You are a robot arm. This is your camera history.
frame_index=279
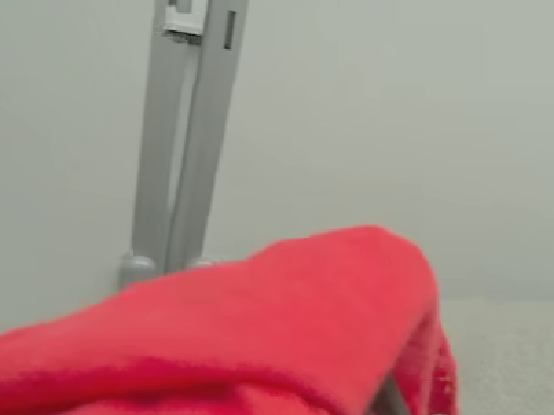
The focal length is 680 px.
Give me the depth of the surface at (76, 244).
72.0 cm.
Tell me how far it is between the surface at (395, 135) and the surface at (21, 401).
71.9 cm.
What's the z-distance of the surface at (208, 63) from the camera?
68.2 cm.
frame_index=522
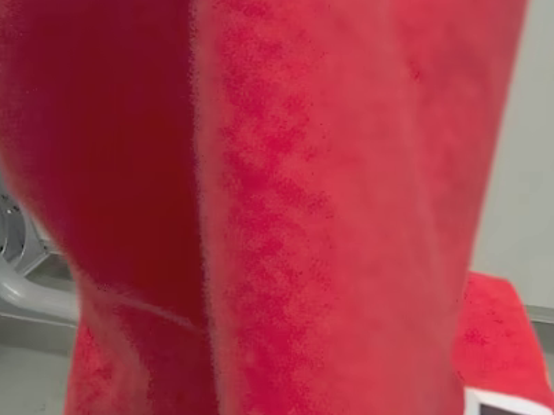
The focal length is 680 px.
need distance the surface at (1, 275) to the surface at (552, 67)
61.6 cm.
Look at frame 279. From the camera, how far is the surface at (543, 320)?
54.0 cm.
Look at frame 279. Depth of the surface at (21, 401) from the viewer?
8.2 cm.
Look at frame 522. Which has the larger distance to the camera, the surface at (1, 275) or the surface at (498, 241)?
The surface at (1, 275).
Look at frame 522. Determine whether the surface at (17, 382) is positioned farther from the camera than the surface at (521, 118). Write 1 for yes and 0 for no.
1
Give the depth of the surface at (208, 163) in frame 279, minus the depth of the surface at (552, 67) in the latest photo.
14.2 cm.
